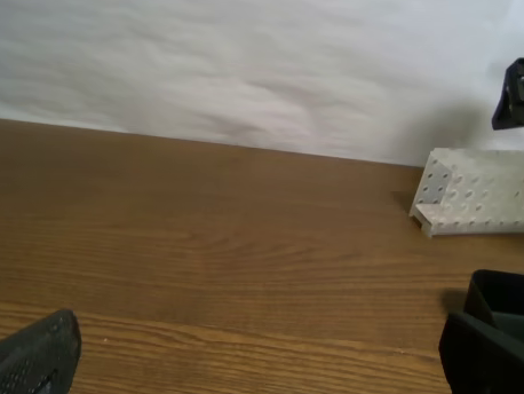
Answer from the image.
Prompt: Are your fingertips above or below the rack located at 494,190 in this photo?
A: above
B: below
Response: B

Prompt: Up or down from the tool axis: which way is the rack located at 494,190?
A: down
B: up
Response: A

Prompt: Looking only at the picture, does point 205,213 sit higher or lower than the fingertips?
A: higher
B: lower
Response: A

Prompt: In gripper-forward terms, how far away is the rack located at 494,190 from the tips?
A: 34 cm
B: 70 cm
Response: A

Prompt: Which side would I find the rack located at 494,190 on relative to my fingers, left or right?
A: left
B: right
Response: B

